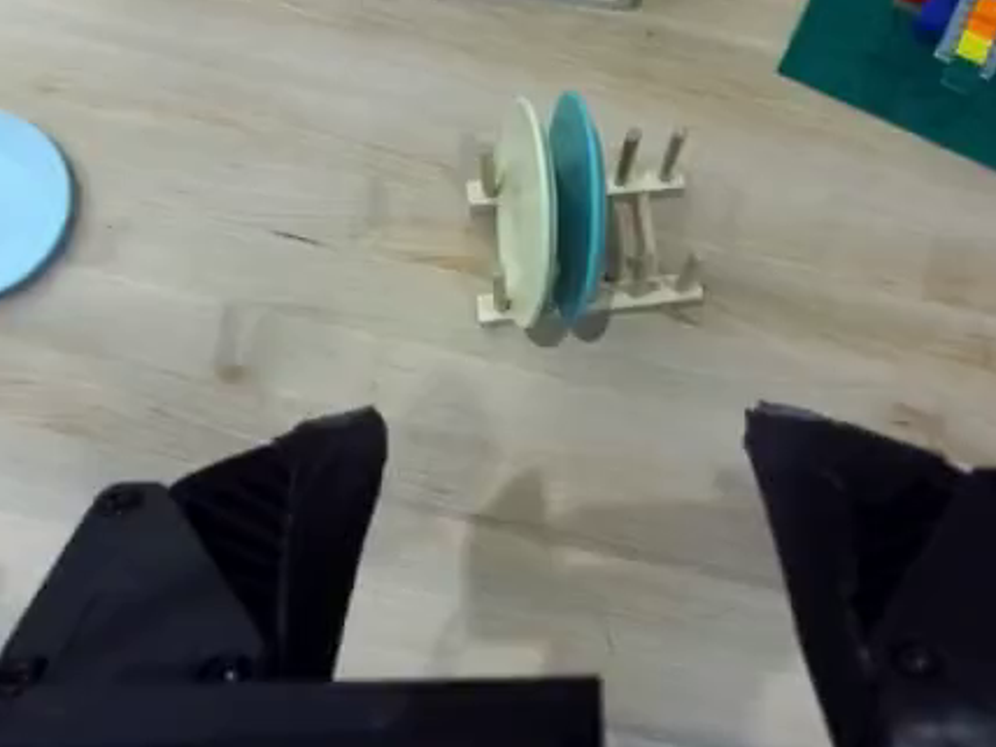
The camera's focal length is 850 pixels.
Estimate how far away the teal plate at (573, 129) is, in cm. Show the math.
Real span: about 10.5 cm
Opposite edges: (575, 93), (582, 314)
Span in pixels = sqrt((582 - 575)^2 + (314 - 93)^2) = 221 px
Depth = focal length * real span / span in pixels = 850 * 10.5 / 221 = 40.4 cm
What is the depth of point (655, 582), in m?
0.458
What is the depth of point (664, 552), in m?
0.461
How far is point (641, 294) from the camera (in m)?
0.482
